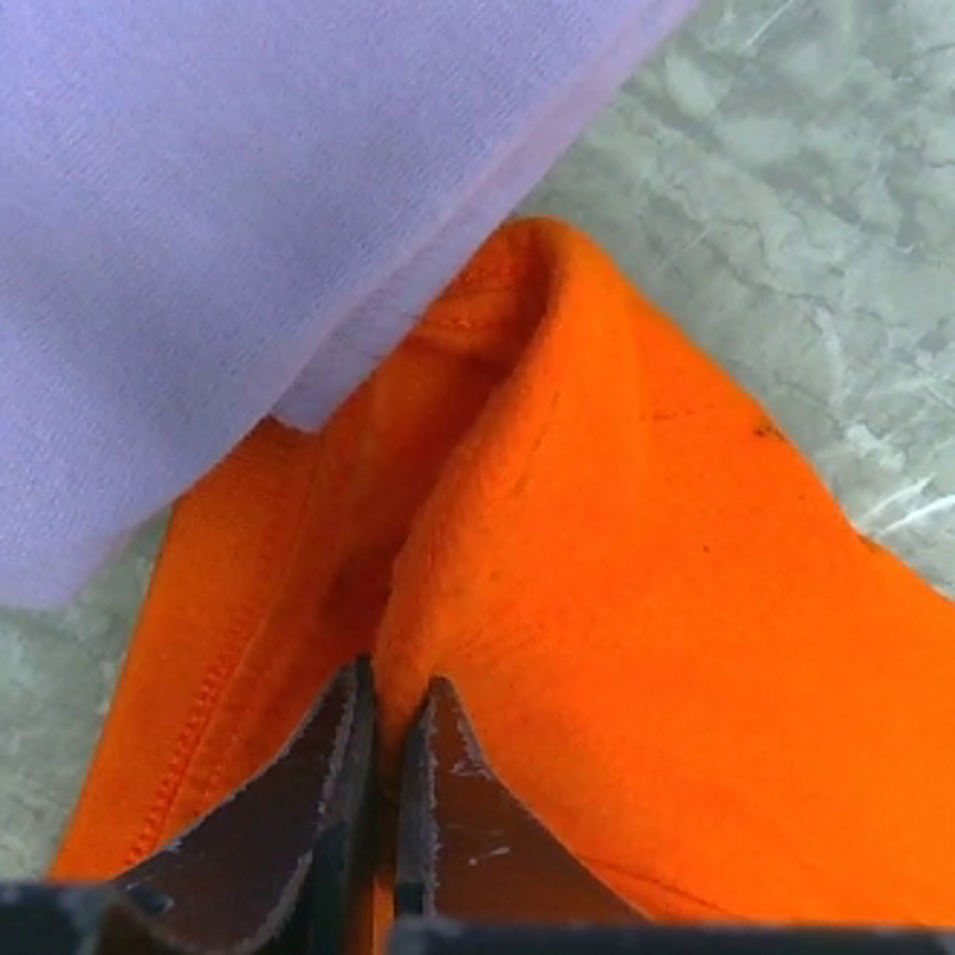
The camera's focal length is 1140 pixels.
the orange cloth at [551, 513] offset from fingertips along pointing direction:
1 inch
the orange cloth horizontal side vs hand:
Right
